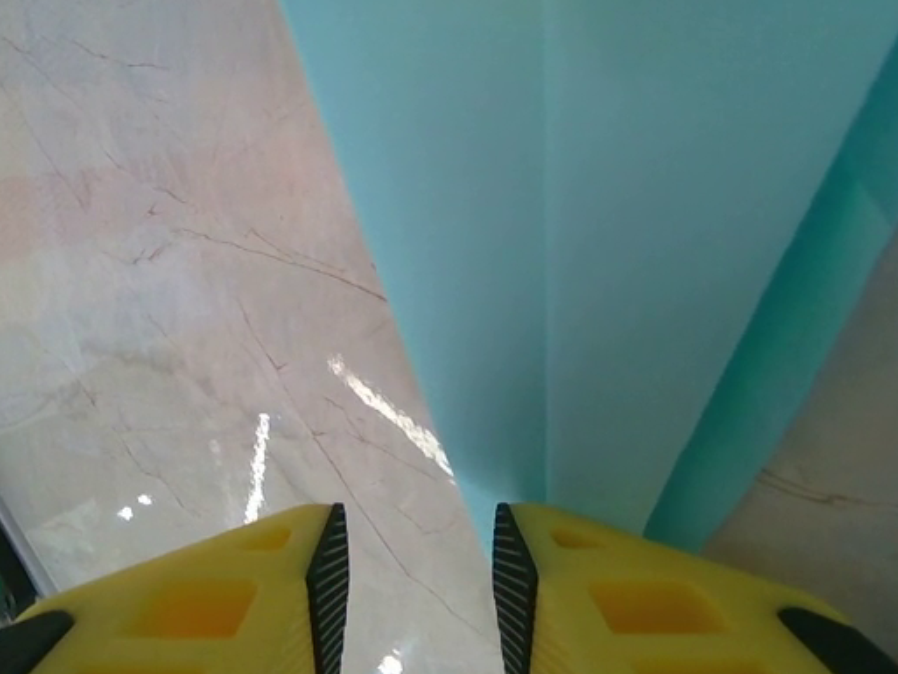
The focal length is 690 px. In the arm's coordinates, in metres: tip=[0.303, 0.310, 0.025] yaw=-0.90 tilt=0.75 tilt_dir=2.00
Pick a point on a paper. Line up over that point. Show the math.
Paper: pixel (646, 172)
Spot straight below the gripper: (484, 492)
Offset right in the image ≈ 0.022 m
Offset up in the image ≈ 0.049 m
Image right, in the arm's axes = (cos(yaw), sin(yaw)) = (cos(-0.90), sin(-0.90)) = (0.622, -0.783)
Image up, in the arm's axes = (-sin(yaw), cos(yaw)) = (0.783, 0.622)
Move = offset right · image right + offset up · image up = 0.022 · (0.622, -0.783) + 0.049 · (0.783, 0.622) = (0.052, 0.013) m
Goal = tip + move = (0.303, 0.310) + (0.052, 0.013) = (0.355, 0.323) m
Length of the move = √(0.052² + 0.013²) = 0.054 m
Lined up already (within 0.02 m)? 0.054 ≥ 0.02, so no
